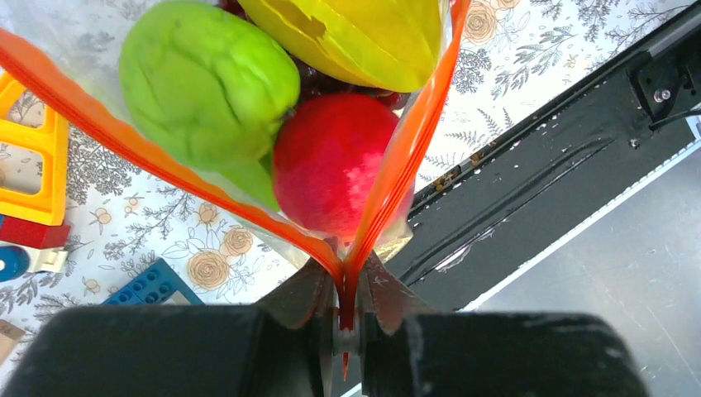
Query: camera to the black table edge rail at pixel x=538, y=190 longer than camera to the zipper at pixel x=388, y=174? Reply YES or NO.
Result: YES
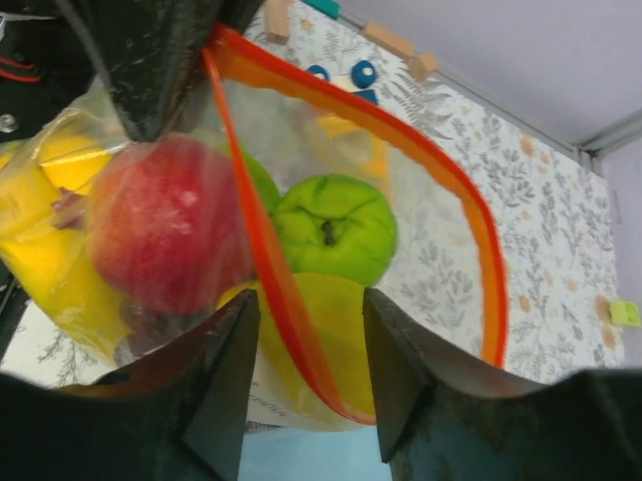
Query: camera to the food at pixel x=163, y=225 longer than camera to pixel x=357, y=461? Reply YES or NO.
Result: NO
